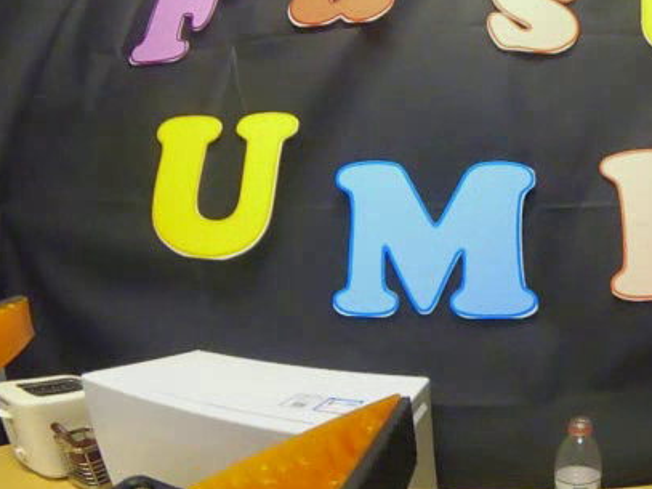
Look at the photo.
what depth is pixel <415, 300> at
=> about 86.8 cm
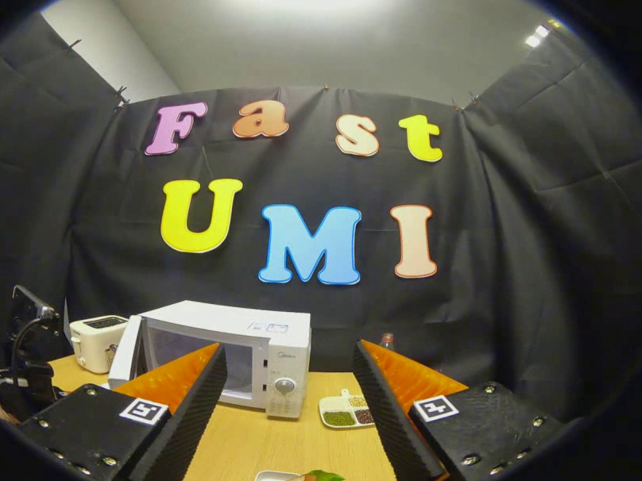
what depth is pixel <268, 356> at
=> about 45.4 cm
